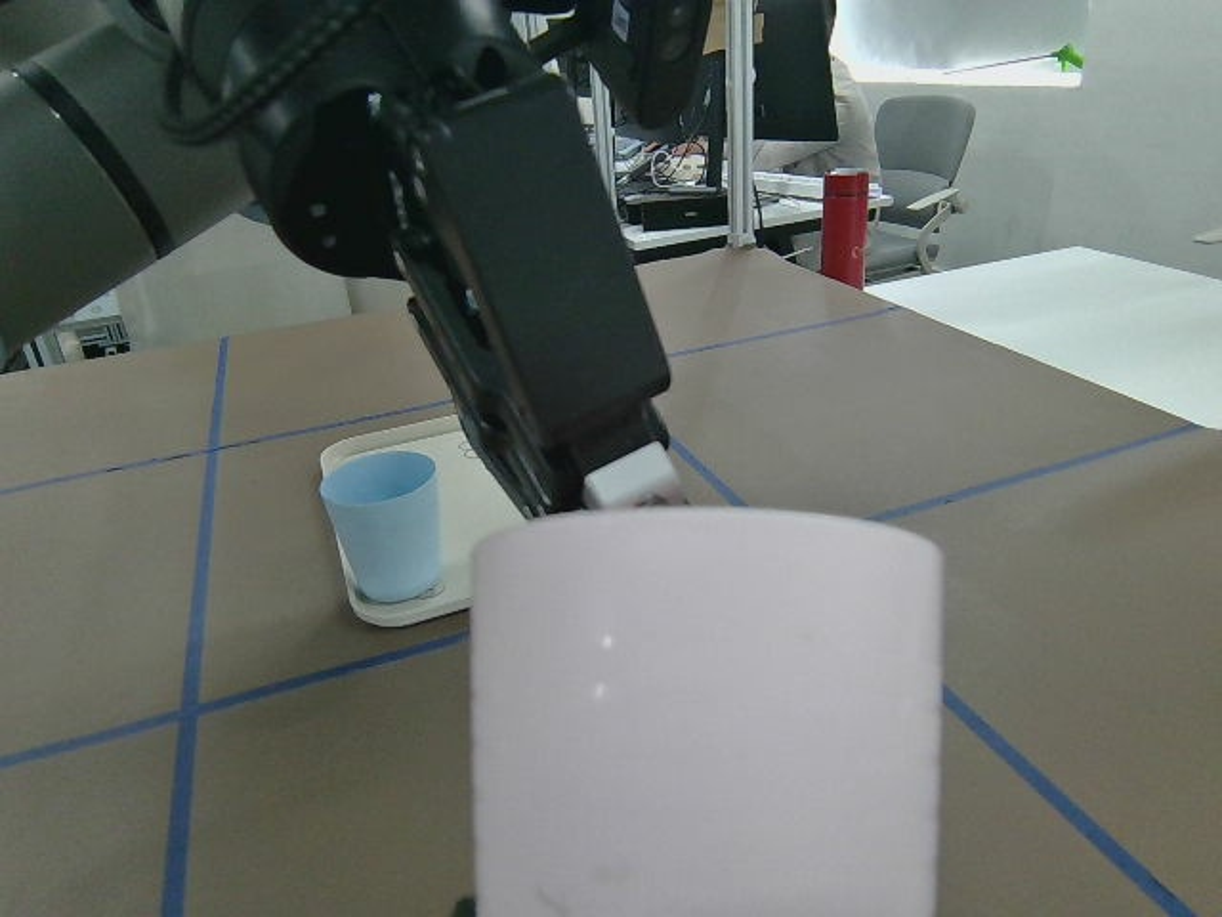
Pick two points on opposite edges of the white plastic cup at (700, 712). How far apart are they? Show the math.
True size: about 6.7 cm
Opposite edges: (474, 712), (940, 712)
Apparent size = 940 - 474 = 466 px
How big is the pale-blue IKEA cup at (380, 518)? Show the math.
True size: about 10.7 cm
Opposite edges: (375, 452), (387, 601)
Apparent size = sqrt((387 - 375)^2 + (601 - 452)^2) = 149 px
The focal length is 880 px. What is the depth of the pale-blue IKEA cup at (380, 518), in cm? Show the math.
Depth = focal length * true size / apparent size = 880 * 10.7 / 149 = 63.2 cm
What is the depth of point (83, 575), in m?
0.671
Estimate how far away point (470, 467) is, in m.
0.780
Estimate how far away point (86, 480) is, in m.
0.823
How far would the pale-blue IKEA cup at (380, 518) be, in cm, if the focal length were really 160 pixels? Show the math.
Depth = focal length * true size / apparent size = 160 * 10.7 / 149 = 11.5 cm
